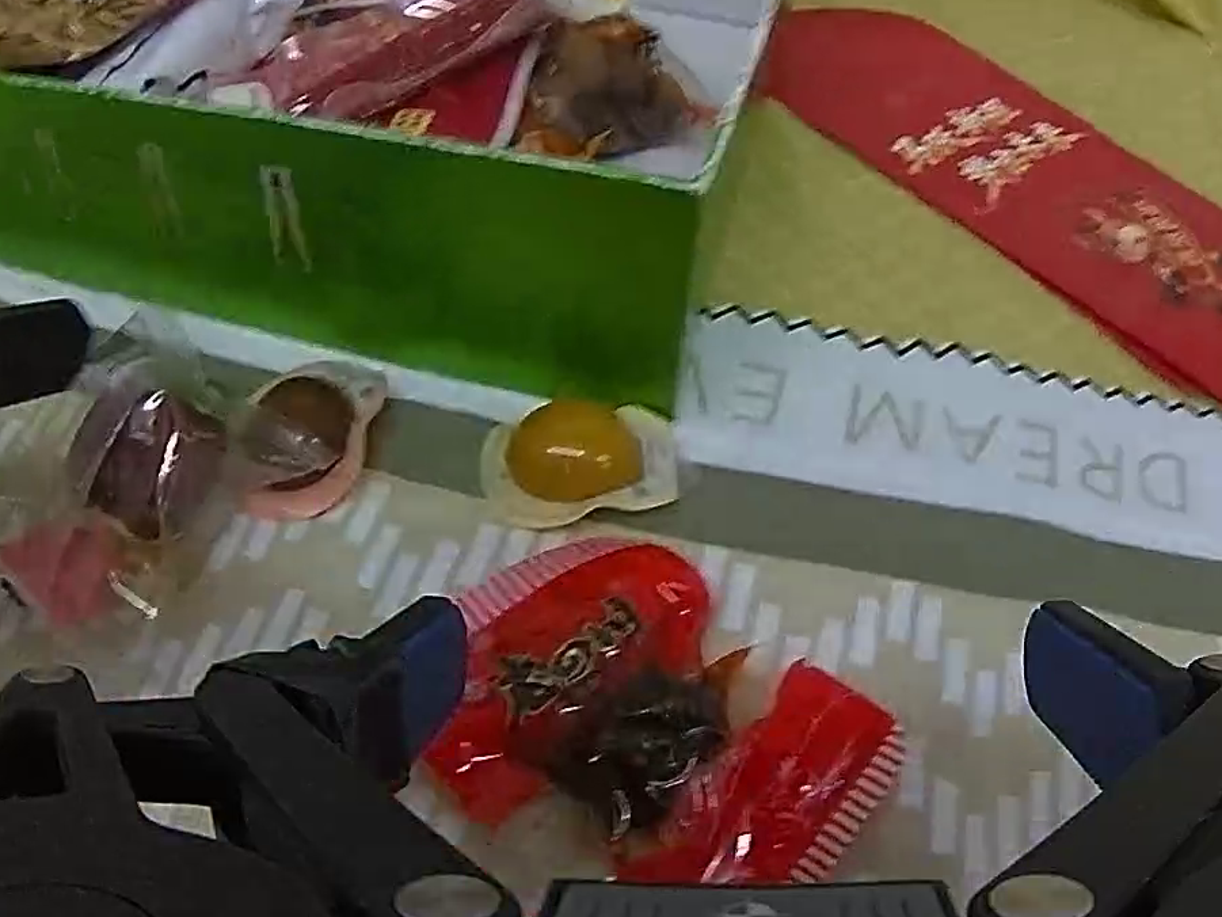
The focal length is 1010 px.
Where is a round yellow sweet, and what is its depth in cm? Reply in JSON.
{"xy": [570, 448], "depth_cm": 21.4}
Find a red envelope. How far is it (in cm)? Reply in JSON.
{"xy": [1203, 295], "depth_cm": 30.2}
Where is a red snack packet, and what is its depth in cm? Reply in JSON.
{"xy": [773, 809], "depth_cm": 16.9}
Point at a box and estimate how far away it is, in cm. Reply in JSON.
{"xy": [547, 277], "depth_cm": 21.0}
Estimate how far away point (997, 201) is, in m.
0.324
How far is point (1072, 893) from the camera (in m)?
0.057
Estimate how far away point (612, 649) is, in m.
0.185
